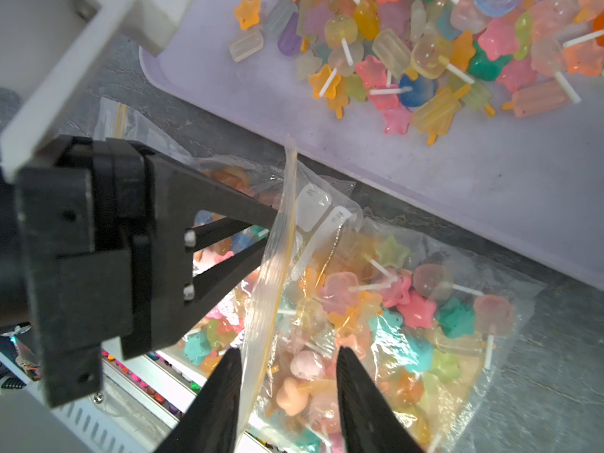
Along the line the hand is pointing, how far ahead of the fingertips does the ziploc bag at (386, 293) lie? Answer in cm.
about 6.4 centimetres
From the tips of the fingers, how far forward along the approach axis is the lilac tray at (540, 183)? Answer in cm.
about 8.8 centimetres
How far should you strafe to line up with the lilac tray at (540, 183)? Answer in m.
right: 0.155 metres
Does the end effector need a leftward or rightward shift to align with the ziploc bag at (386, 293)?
right
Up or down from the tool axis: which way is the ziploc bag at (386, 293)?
down
